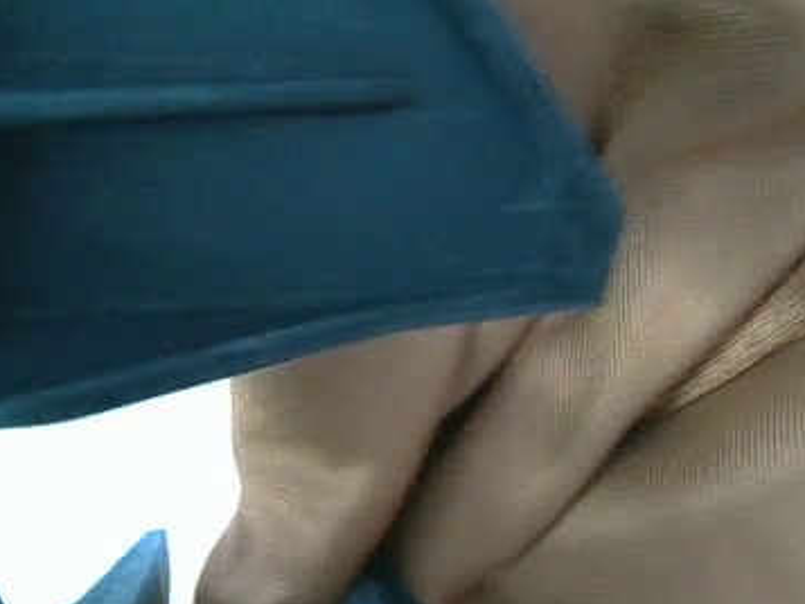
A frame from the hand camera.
Operator: Tell me which way, left or right, the TCP should go for the cloth @ 722,481.
Robot: Right for the cloth @ 722,481.
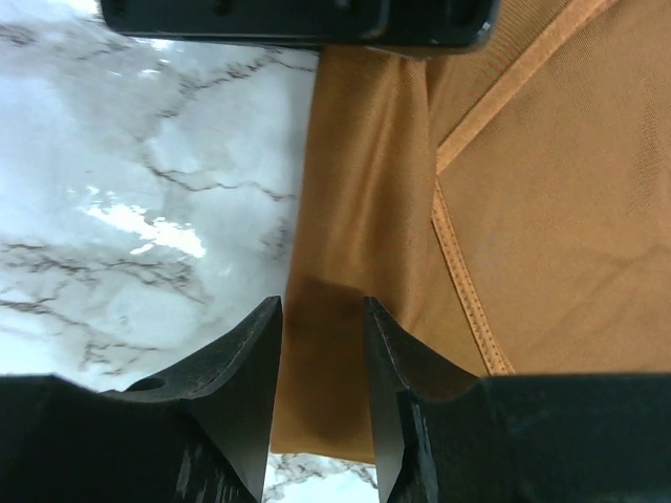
Operator: Tell me which way, left or right, the TCP should go for the cloth @ 488,188.
Robot: Right for the cloth @ 488,188.
